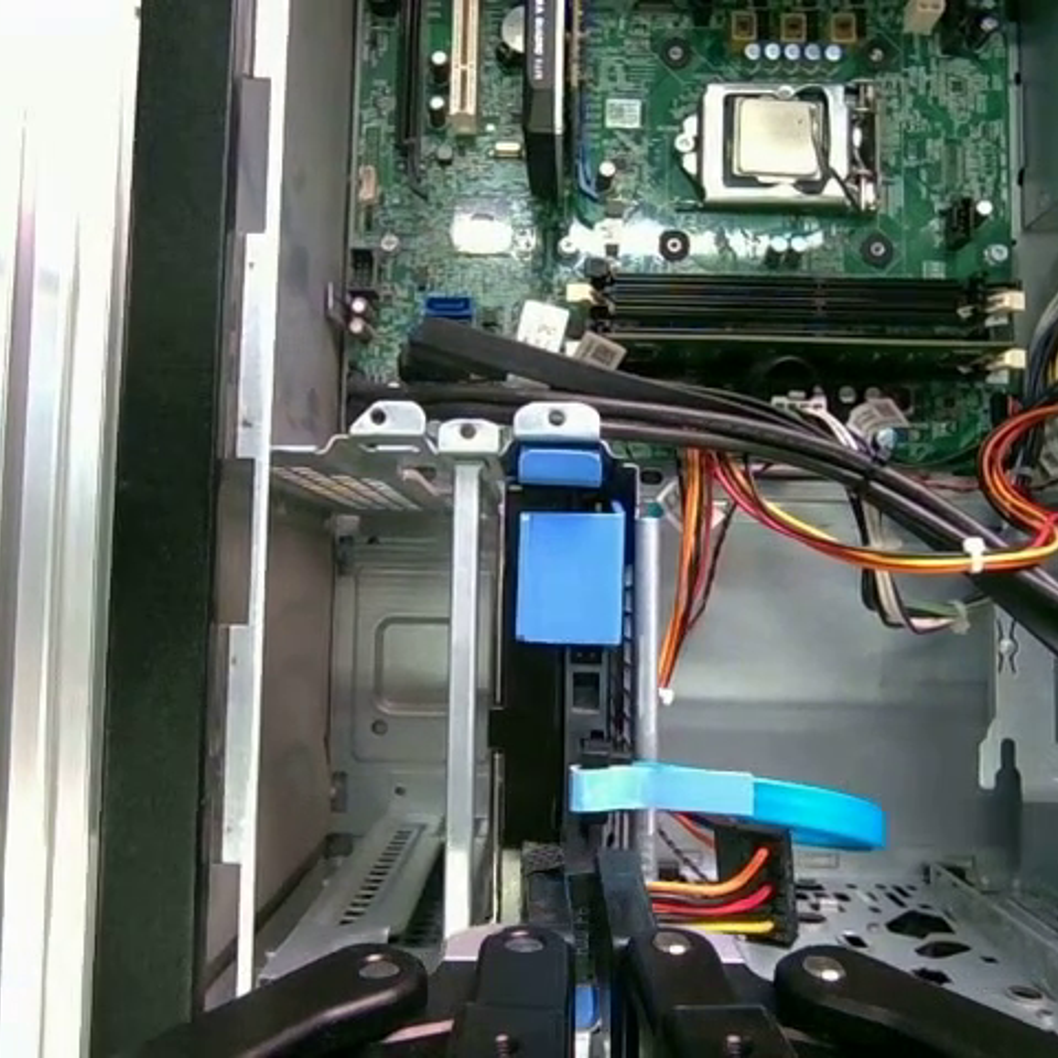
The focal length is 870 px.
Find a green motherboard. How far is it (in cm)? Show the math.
Pixel: (448, 221)
Edges: (353, 190), (1008, 190)
Size in the image = 1008 - 353 = 655 px
Actual size ≈ 24.4 cm
Depth = focal length × actual size / size in the image = 870 × 24.4 / 655 = 32.4 cm
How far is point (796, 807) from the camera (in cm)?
16.4
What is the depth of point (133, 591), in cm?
15.8
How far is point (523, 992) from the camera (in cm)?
9.9
